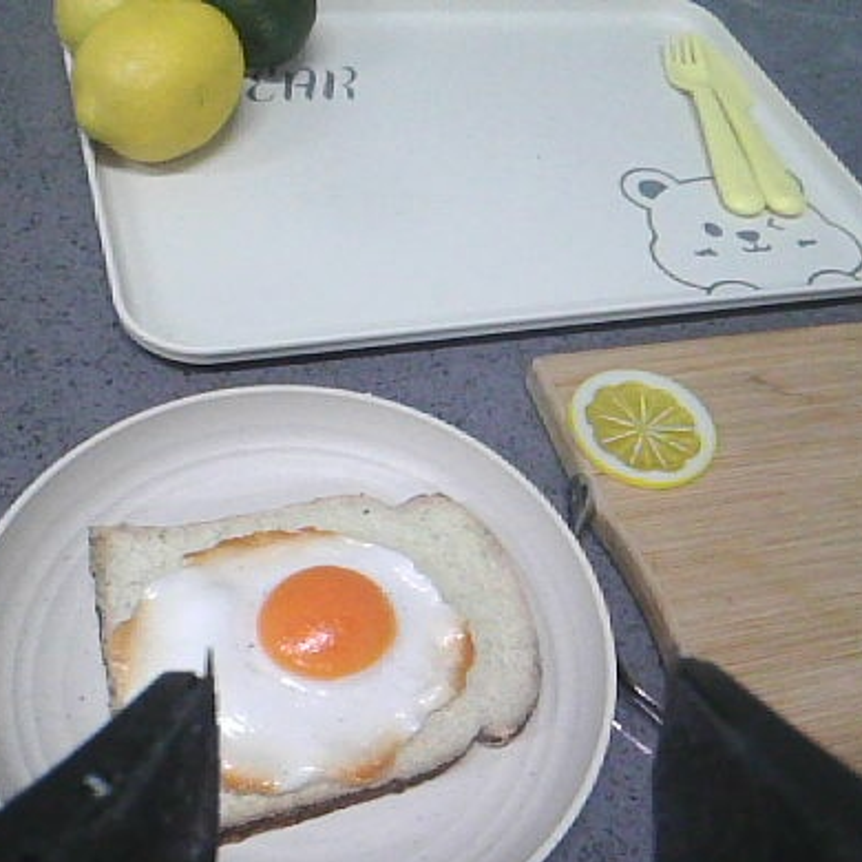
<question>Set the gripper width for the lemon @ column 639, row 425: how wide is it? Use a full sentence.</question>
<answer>A gripper closing on the lemon @ column 639, row 425 needs an opening of about 59 mm.</answer>
